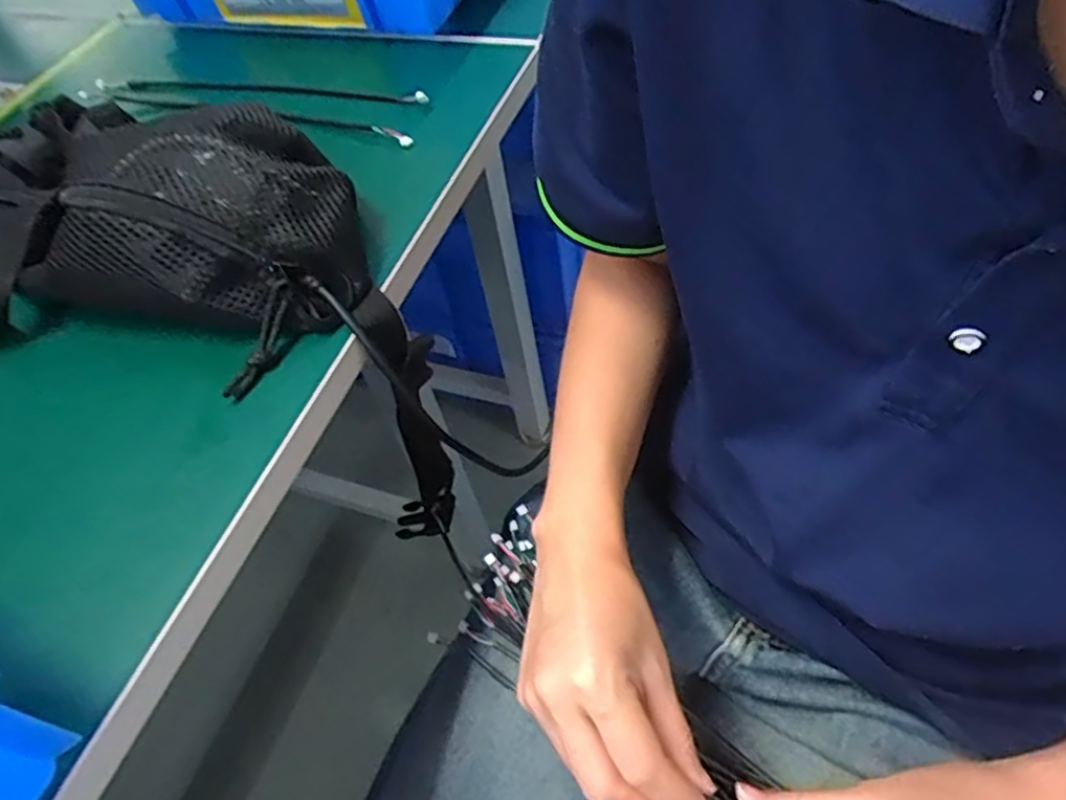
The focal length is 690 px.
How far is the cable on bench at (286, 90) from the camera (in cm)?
49.1
